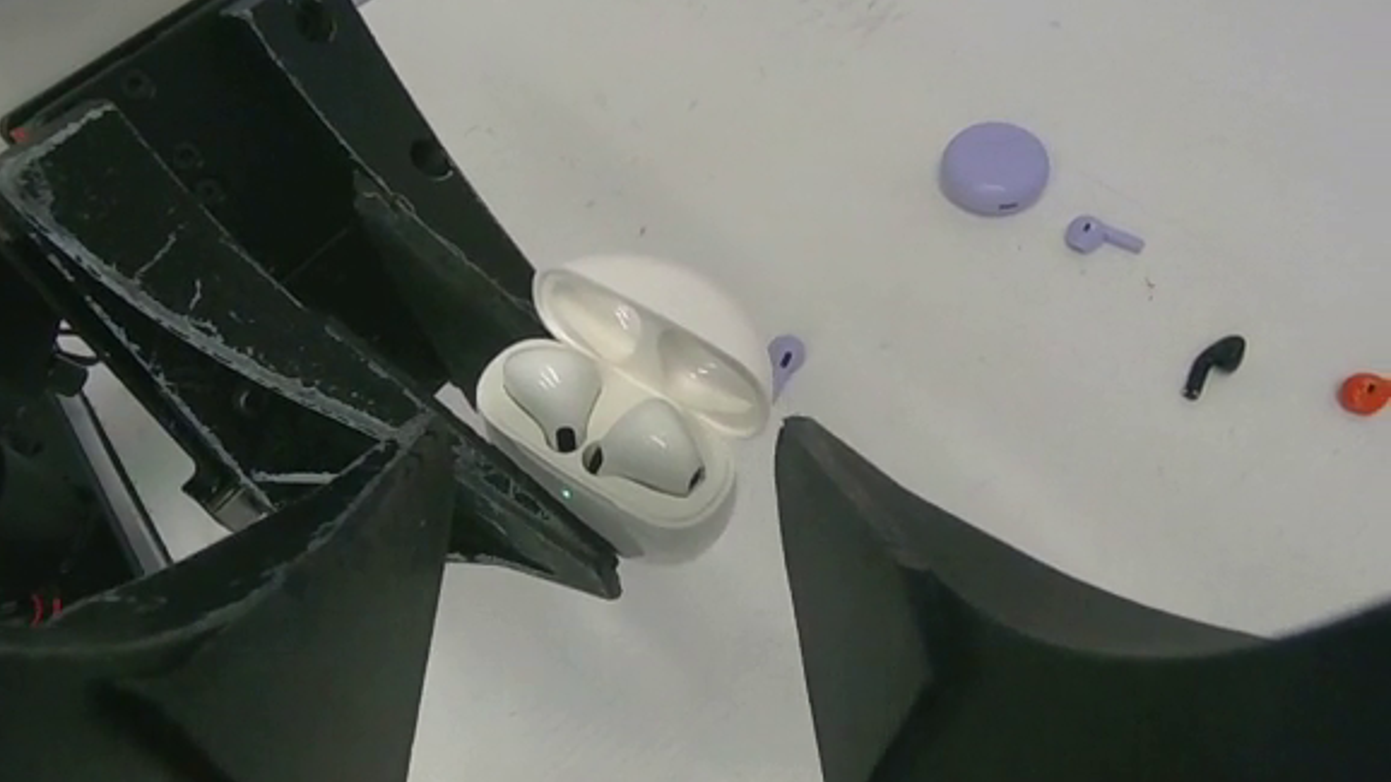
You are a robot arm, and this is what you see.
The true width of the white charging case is 4.0 cm.
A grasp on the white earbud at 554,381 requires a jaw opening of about 1.4 cm.
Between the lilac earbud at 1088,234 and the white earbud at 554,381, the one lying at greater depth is the lilac earbud.
